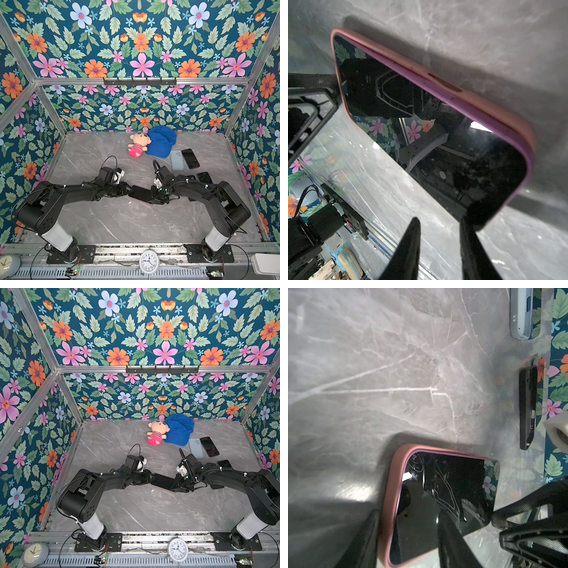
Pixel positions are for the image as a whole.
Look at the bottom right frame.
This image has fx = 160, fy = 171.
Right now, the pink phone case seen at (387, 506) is 1.4 centimetres from the gripper tips.
